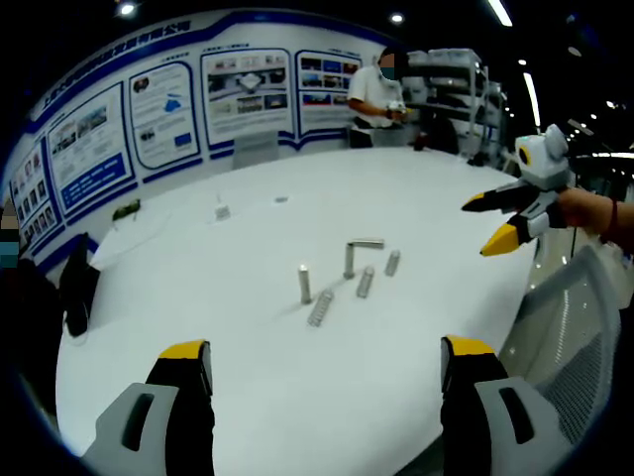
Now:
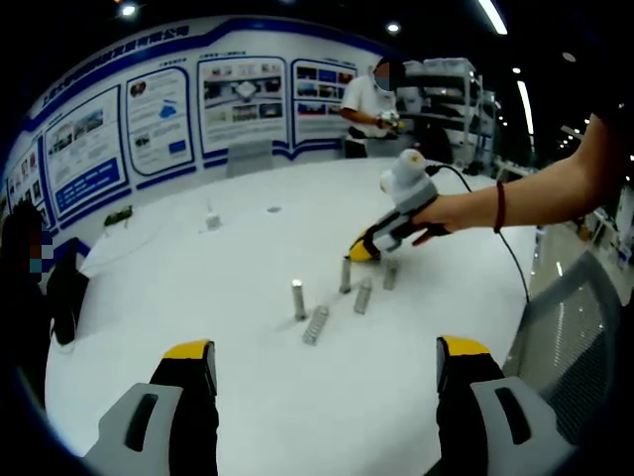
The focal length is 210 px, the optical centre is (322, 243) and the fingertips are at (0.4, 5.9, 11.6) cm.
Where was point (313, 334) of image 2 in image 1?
[319, 317]
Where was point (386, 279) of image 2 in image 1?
[389, 265]
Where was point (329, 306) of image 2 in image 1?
[333, 291]
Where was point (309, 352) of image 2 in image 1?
[314, 335]
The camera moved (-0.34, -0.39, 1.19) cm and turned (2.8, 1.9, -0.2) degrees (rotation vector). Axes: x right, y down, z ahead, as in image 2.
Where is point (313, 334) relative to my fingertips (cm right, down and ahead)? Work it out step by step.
In image 1: (319, 317)
Lens distortion: small
With the camera's turn undone = (319, 317) rotated by (-2.8, -1.9, 0.2) degrees = (312, 329)
Shift in y = 329 - 334 = -5 px, too small to triangulate
Depth by eye ≈ 23.2 cm
Right of the camera ≈ -1.0 cm
Down from the camera ≈ 10.7 cm
Offset = (right, down, depth) - fingertips = (-1.0, 10.7, 23.2) - (0.4, 5.9, 11.6) = (-1.4, 4.8, 11.6) cm
Would closing now pinch that exact spot? no
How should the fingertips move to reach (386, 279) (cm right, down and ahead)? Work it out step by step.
In image 1: (389, 265)
Lens distortion: small
With the camera's turn undone = (389, 265) rotated by (-2.8, -1.9, 0.2) degrees = (382, 275)
Shift in x = 382 - 386 = -4 px, too small to triangulate
Depth by eye ≈ 30.9 cm
Right of the camera ≈ 9.9 cm
Down from the camera ≈ 5.5 cm
Offset = (right, down, depth) - fingertips = (9.9, 5.5, 30.9) - (0.4, 5.9, 11.6) = (9.5, -0.4, 19.3) cm
Would closing now pinch that exact spot? no
